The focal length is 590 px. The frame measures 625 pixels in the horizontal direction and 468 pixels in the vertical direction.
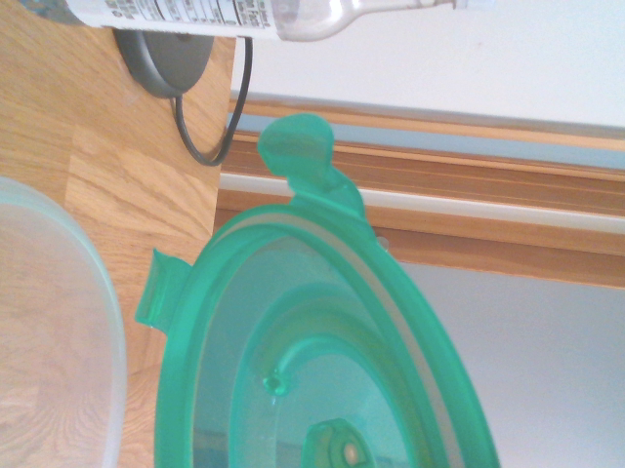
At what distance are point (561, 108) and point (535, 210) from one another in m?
0.998

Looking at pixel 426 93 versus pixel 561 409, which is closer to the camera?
pixel 426 93

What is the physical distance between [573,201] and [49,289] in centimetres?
163.8

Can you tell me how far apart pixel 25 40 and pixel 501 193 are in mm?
1605

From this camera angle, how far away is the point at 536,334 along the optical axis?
1968 millimetres

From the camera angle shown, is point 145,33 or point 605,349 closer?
point 145,33

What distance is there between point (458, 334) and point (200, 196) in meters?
1.666

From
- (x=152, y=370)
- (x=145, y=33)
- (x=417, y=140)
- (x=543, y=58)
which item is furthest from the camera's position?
(x=417, y=140)

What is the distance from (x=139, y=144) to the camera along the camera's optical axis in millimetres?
399

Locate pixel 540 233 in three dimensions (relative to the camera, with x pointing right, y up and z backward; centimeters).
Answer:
(71.7, -1.5, -188.5)

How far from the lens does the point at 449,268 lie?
2.019 meters

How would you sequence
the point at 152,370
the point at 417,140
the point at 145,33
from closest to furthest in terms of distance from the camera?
the point at 145,33 → the point at 152,370 → the point at 417,140

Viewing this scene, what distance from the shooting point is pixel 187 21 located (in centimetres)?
24.5

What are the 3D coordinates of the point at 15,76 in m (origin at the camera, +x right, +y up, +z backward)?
(-0.137, 0.070, -0.274)

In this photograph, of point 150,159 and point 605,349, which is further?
point 605,349

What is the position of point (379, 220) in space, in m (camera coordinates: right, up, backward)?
(0.222, 0.027, -2.005)

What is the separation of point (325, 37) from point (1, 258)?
0.176m

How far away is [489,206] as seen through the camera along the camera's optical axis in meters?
1.777

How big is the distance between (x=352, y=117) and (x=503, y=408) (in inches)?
56.92

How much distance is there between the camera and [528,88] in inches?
29.99

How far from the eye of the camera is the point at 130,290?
413 mm

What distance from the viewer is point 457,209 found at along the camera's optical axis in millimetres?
1870

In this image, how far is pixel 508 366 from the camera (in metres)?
1.995
